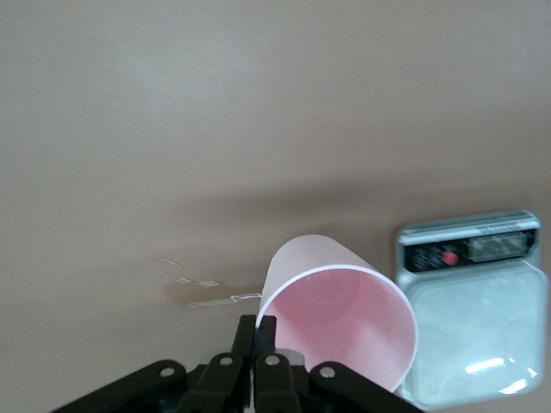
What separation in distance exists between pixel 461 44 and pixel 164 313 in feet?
1.24

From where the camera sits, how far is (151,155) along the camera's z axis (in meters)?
0.30

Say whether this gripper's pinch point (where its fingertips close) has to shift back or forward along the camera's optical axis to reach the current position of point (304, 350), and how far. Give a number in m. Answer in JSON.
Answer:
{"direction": "forward", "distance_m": 0.040}

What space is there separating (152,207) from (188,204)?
0.03m

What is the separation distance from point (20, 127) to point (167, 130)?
0.12 m

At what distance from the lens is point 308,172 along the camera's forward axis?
31.3 centimetres

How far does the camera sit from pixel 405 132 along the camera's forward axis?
0.31 m

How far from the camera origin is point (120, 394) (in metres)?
0.10

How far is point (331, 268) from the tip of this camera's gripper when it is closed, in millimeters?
52

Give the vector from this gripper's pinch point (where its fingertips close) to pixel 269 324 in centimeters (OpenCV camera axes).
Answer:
(0.7, -1.1, -1.4)

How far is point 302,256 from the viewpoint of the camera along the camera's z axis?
0.18m

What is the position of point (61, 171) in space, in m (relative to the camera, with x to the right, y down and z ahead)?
(-0.193, -0.034, 0.294)

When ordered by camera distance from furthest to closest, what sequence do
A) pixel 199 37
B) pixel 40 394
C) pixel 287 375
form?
1. pixel 40 394
2. pixel 199 37
3. pixel 287 375

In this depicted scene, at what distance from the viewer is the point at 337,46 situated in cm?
28.8

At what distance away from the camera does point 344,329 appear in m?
0.21

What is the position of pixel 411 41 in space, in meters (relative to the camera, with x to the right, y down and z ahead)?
(0.118, -0.149, 0.292)

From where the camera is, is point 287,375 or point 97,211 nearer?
point 287,375

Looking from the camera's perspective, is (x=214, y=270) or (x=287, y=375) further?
(x=214, y=270)

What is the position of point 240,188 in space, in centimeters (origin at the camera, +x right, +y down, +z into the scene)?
(-3.5, -2.0, 31.2)

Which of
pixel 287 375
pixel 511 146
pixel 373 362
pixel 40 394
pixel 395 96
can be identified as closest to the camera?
pixel 287 375

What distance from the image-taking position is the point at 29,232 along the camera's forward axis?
0.30 m

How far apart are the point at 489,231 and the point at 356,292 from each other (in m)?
0.18

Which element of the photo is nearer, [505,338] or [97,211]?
[97,211]

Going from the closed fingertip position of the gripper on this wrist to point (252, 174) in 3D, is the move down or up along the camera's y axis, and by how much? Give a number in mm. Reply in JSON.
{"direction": "up", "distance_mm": 95}

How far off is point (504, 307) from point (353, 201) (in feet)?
0.61

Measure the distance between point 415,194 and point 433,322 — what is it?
128 mm

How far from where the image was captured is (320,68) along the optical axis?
0.956ft
